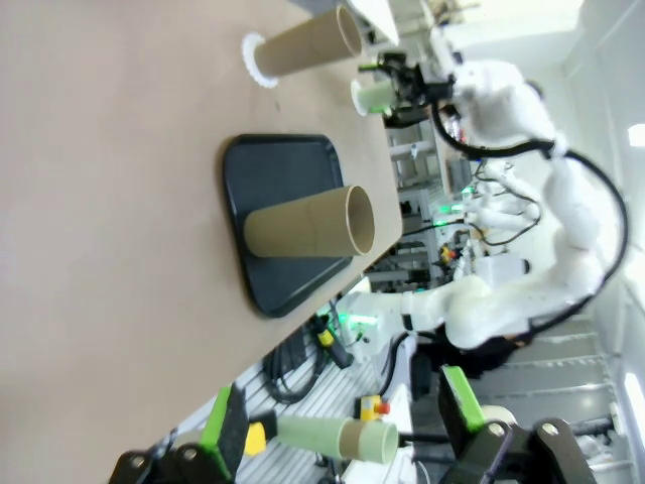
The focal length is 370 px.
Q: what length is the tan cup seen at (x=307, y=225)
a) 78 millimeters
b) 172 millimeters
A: b)
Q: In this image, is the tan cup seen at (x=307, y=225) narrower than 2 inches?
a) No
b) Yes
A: a)
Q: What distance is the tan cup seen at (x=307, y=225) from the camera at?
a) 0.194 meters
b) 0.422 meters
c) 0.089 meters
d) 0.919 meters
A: b)
